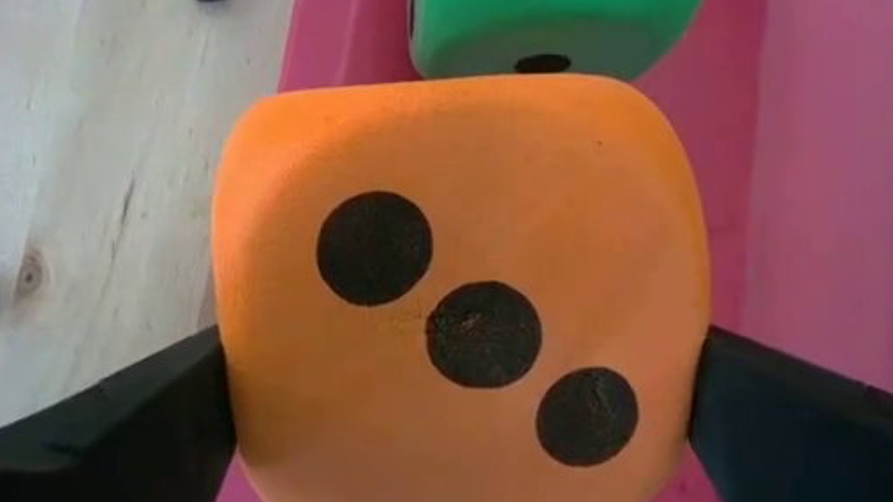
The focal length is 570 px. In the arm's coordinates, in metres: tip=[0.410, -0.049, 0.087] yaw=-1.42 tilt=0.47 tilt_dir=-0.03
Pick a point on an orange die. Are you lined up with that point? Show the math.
Orange die: at (458, 302)
Spot straight below the gripper: (463, 335)
Offset right in the image ≈ -0.004 m
Offset up in the image ≈ 0.006 m
Image right, in the arm's axes = (cos(yaw), sin(yaw)) = (cos(-1.42), sin(-1.42)) = (0.150, -0.989)
Image up, in the arm's axes = (-sin(yaw), cos(yaw)) = (0.989, 0.150)
Move = offset right * image right + offset up * image up = -0.004 * (0.150, -0.989) + 0.006 * (0.989, 0.150) = (0.005, 0.005) m
New position = tip + move = (0.410, -0.049) + (0.005, 0.005) = (0.415, -0.044) m
Distance to move = sqrt(0.005^2 + 0.005^2) = 0.007 m
Lined up (within 0.02 m)? 0.007 < 0.02, so yes
